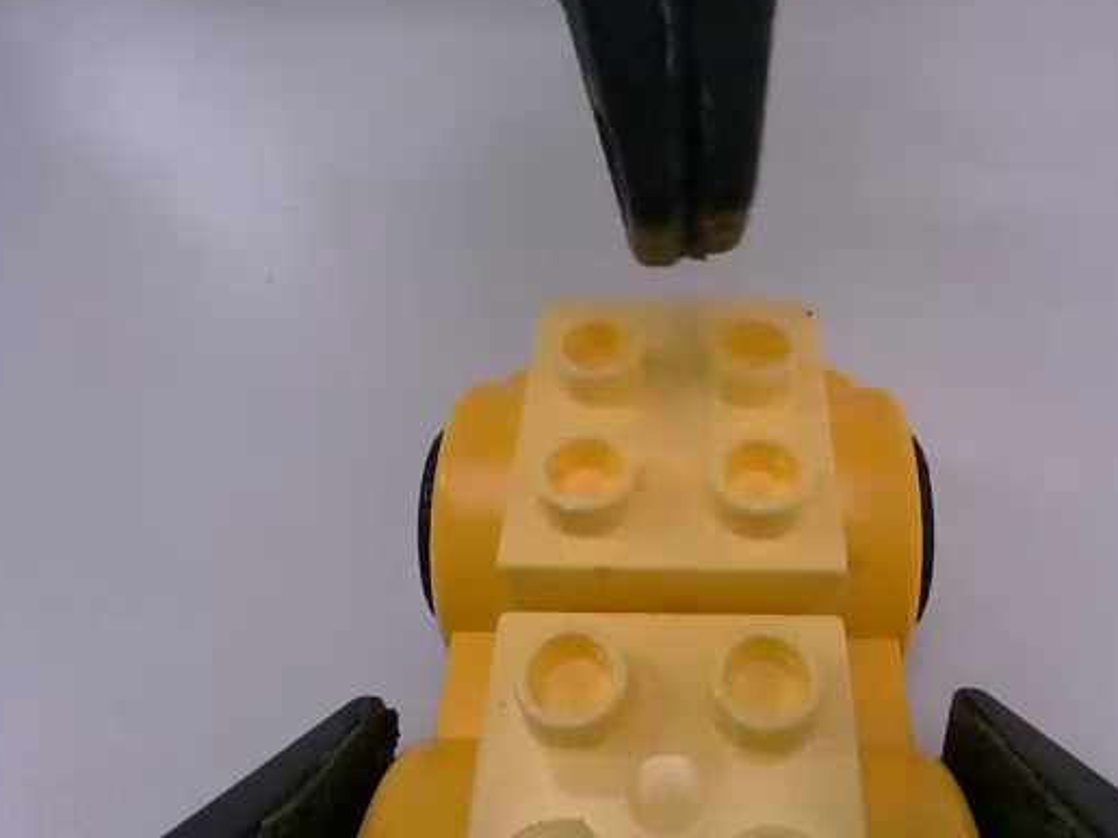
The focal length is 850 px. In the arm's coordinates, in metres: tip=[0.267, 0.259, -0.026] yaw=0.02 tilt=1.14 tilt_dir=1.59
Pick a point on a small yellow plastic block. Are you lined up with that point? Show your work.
Small yellow plastic block: at (666, 791)
Spot straight below the gripper: (671, 743)
Offset right in the image ≈ 0.000 m
Offset up in the image ≈ -0.012 m
Image right, in the arm's axes = (cos(yaw), sin(yaw)) = (cos(0.02), sin(0.02)) = (1.000, 0.020)
Image up, in the arm's axes = (-sin(yaw), cos(yaw)) = (-0.020, 1.000)
Move = offset right × image right + offset up × image up = 0.000 × (1.000, 0.020) + (-0.012) × (-0.020, 1.000) = (0.000, -0.012) m
New position = tip + move = (0.267, 0.259) + (0.000, -0.012) = (0.267, 0.247) m
Length of the move = √(0.000² + (-0.012)²) = 0.012 m
Lined up (within 0.02 m)? 0.012 < 0.02, so yes
